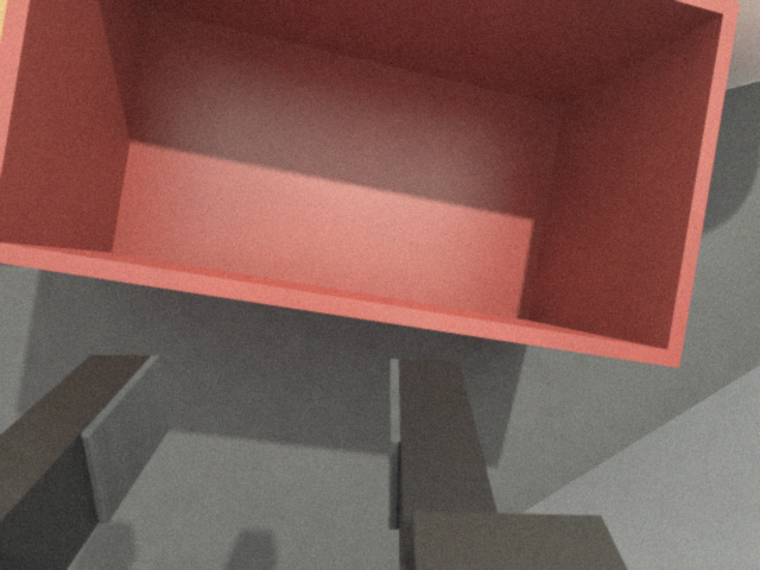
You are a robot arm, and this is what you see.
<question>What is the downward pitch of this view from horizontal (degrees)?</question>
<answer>80</answer>
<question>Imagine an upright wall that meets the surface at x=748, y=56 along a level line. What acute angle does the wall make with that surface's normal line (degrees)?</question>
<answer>86</answer>
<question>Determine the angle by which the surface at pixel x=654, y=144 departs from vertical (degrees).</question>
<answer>0</answer>
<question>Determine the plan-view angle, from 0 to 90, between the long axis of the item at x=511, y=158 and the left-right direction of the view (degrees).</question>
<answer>10</answer>
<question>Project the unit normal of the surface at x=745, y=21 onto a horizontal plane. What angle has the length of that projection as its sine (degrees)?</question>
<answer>88</answer>
